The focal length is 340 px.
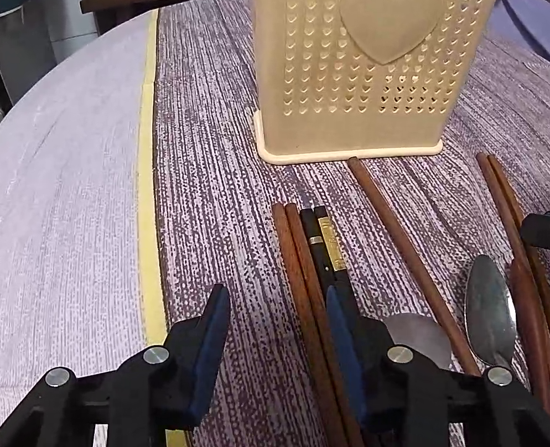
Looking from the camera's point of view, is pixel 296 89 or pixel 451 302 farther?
pixel 296 89

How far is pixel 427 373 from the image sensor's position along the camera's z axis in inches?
2.61

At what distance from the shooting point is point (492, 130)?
239 mm

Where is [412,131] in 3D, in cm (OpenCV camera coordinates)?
(9.0, -6.0, 20.4)

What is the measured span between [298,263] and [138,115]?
180mm

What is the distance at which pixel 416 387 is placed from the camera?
0.205ft

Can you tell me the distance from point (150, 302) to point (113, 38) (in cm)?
36.9

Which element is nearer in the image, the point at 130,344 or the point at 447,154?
the point at 130,344

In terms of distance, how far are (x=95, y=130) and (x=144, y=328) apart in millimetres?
174

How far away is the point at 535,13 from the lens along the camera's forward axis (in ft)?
1.625

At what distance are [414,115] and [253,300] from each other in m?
0.146

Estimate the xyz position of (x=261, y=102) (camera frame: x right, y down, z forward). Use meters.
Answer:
(-0.008, -0.069, 0.184)

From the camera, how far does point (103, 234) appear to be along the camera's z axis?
0.175 m

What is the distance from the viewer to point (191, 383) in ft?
0.227

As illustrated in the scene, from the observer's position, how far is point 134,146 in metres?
0.222

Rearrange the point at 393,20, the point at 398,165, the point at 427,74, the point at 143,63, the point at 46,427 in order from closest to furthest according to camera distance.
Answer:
1. the point at 46,427
2. the point at 393,20
3. the point at 427,74
4. the point at 398,165
5. the point at 143,63

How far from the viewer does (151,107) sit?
0.826ft

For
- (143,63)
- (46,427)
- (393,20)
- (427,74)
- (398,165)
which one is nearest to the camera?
(46,427)

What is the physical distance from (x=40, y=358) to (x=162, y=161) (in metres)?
0.143

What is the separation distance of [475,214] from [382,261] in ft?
0.245

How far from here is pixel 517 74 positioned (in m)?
0.324

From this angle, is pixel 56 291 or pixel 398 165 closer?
pixel 56 291

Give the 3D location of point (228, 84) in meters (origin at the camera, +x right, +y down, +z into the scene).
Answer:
(-0.040, -0.117, 0.269)
